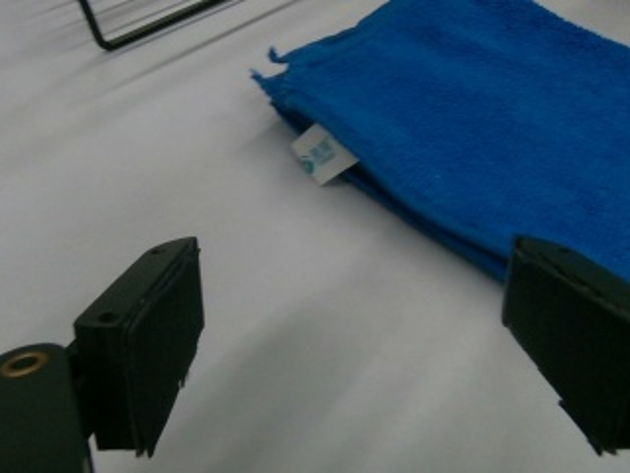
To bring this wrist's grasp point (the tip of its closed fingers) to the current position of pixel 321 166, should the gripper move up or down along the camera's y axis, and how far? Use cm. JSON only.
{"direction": "up", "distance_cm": 3.5}

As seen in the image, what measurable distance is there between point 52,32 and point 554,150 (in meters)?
0.244

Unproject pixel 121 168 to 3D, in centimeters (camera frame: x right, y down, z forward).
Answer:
(-7.8, -2.7, 17.0)

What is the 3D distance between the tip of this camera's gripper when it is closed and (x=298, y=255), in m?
0.044

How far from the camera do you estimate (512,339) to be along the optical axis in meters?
0.143

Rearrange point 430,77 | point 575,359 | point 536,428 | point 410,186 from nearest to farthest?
point 575,359 < point 536,428 < point 410,186 < point 430,77

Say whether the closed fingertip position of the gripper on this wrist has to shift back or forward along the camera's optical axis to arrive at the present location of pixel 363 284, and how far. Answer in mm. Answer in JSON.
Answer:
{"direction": "forward", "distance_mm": 37}

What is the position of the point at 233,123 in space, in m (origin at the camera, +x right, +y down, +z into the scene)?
(-0.036, -0.050, 0.188)

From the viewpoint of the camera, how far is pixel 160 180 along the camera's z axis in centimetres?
16.9

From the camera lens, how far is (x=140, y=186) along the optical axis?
16.6cm

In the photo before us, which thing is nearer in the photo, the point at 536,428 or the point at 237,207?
the point at 536,428

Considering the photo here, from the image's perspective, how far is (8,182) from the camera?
16.3 cm

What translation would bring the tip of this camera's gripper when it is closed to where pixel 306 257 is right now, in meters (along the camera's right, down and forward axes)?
(-0.011, 0.000, 0.041)

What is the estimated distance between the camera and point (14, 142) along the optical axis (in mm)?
174

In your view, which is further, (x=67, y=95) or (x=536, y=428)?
(x=67, y=95)

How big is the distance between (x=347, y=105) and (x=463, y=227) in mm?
67

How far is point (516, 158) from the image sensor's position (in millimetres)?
170

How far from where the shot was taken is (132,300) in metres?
0.069

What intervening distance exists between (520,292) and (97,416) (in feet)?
0.271

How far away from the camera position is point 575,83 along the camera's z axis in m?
0.198

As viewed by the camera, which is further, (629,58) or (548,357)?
(629,58)

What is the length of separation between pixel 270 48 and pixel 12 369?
196mm

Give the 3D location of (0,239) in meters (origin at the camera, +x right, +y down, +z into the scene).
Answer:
(-0.113, 0.001, 0.150)

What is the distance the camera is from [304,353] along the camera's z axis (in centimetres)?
13.6

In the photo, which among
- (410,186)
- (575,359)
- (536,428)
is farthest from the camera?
(410,186)

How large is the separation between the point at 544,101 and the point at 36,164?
8.53 inches

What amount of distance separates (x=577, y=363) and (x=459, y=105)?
0.133 meters
